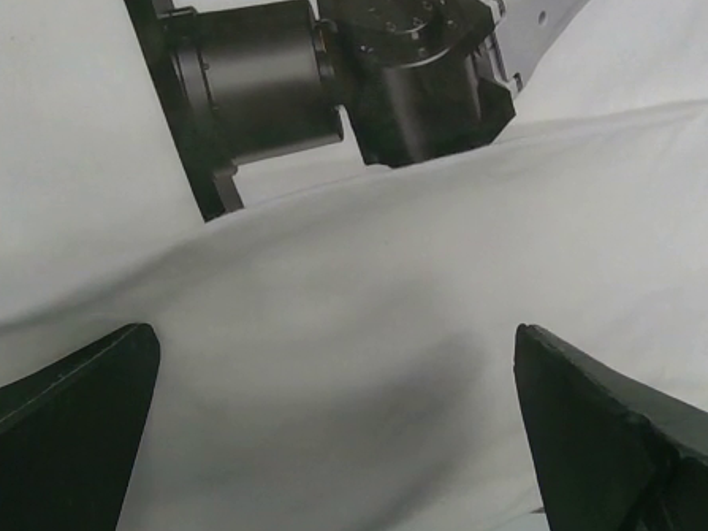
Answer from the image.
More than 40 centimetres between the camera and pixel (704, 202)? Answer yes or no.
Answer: no
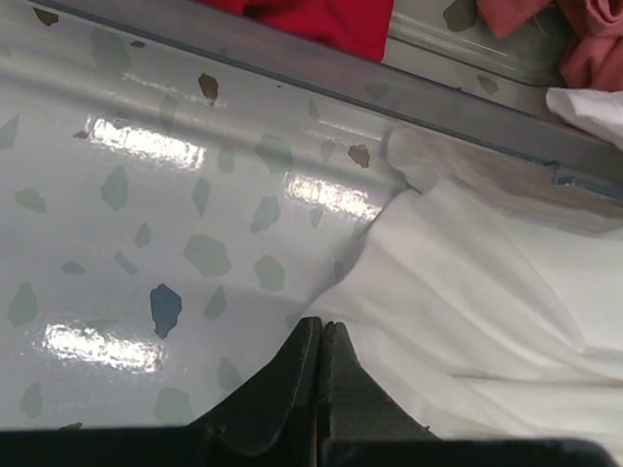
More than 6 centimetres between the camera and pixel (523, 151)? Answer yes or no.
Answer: yes
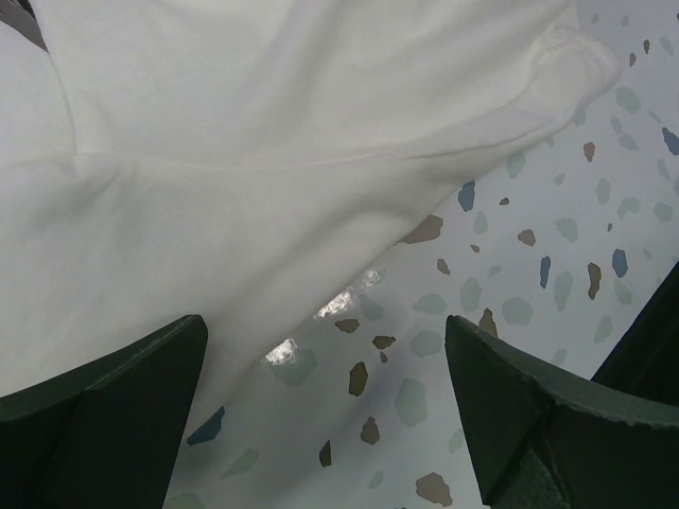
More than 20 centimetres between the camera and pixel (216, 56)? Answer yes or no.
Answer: no
